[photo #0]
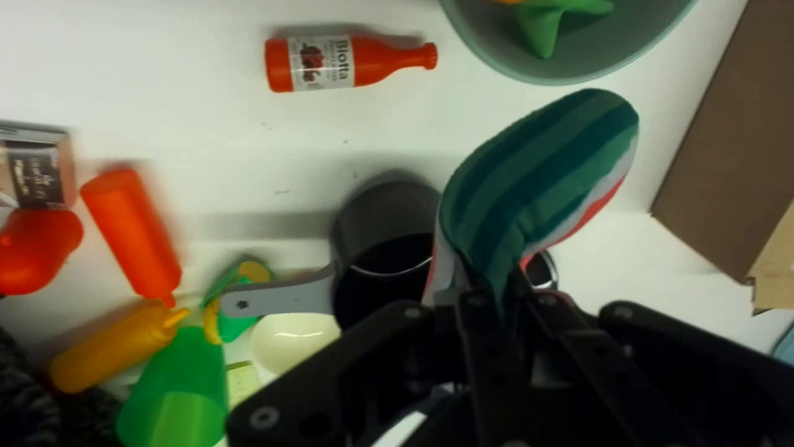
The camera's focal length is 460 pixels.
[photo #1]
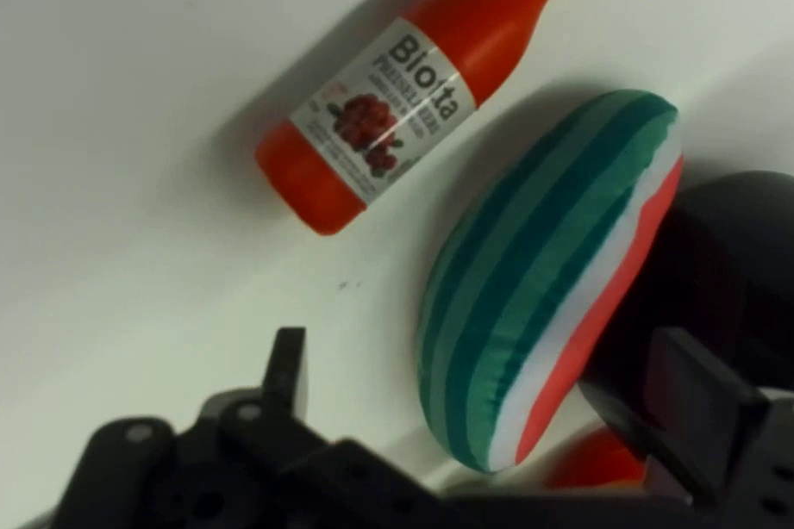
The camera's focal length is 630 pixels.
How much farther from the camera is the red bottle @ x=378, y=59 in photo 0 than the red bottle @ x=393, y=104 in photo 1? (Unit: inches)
5.3 inches
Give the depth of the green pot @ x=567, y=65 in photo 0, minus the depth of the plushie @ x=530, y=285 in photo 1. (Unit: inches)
3.6 inches
